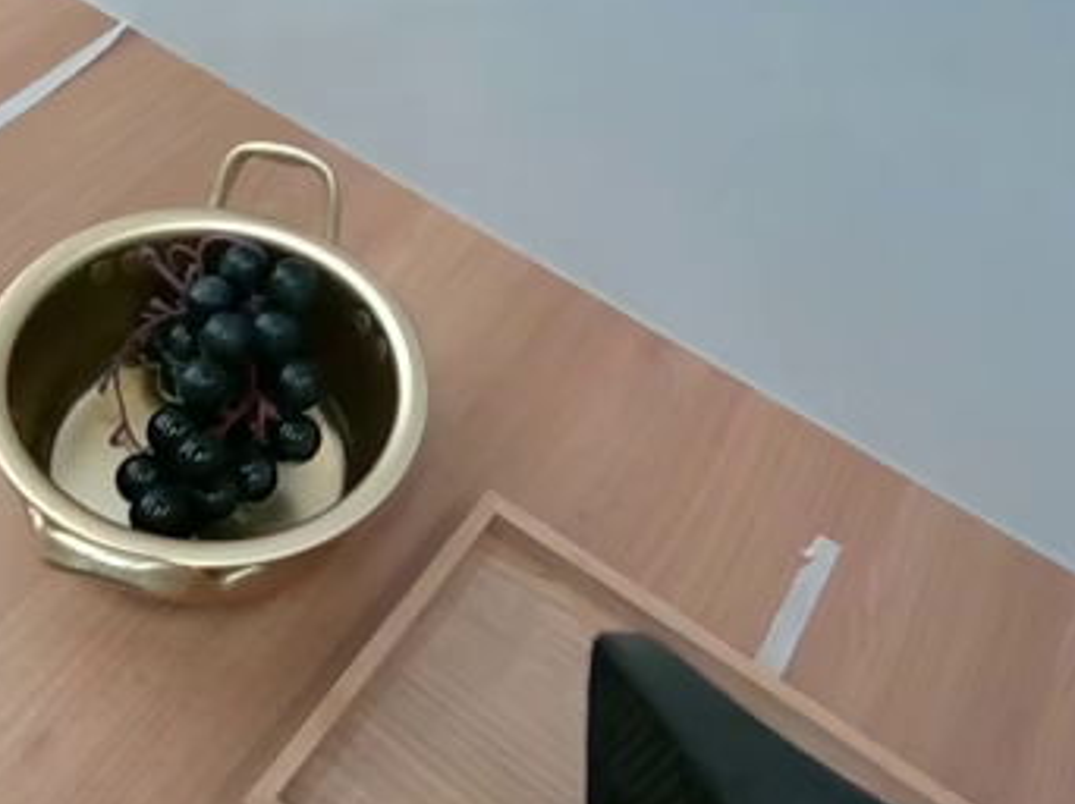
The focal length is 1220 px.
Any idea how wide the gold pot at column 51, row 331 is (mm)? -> It measures about 161 millimetres.
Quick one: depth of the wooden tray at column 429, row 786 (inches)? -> Its depth is about 16.9 inches.
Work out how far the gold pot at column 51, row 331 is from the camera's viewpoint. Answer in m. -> Looks like 0.482 metres.
